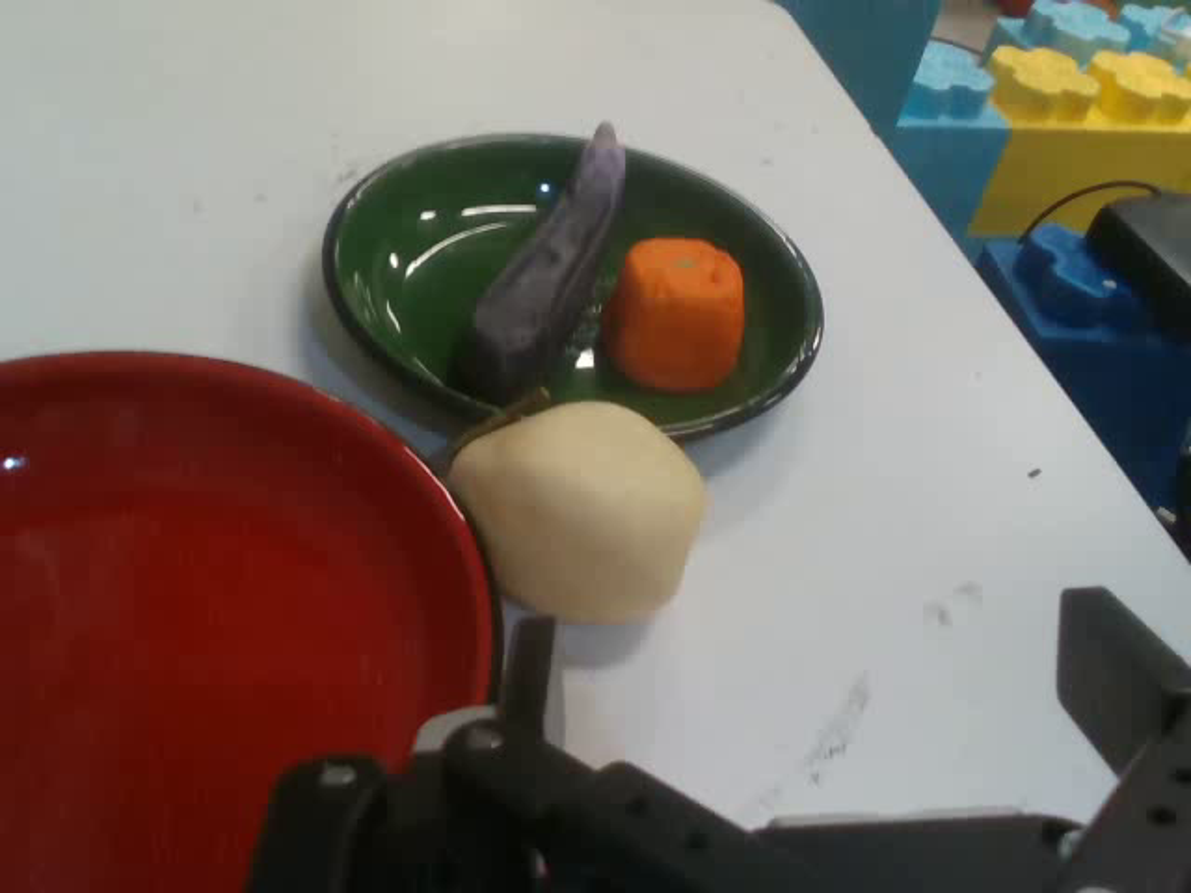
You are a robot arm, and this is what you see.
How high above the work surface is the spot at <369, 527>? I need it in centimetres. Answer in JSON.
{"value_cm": 1.6}

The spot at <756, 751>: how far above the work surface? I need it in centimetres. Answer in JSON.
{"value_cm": 0.0}

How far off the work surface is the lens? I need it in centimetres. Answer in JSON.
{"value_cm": 32.6}

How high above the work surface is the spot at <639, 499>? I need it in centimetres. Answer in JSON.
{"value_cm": 5.8}

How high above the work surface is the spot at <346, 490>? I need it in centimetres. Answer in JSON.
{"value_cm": 1.9}

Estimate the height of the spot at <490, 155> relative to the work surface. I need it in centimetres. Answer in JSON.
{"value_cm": 2.7}

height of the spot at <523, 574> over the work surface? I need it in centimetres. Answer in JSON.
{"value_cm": 2.7}

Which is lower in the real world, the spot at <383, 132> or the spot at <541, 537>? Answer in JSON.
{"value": "spot at <383, 132>"}

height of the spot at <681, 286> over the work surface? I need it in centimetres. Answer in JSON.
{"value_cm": 5.0}

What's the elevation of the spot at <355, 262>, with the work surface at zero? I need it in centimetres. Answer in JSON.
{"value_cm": 2.1}

